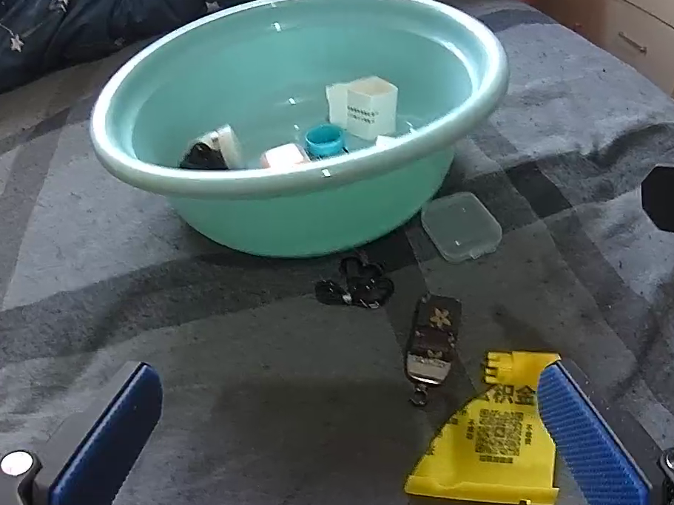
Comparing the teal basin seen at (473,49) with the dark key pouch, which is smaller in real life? dark key pouch
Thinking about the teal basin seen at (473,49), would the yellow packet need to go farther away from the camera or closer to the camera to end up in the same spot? farther
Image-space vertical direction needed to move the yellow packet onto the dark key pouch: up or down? up
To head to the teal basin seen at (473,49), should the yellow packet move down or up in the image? up
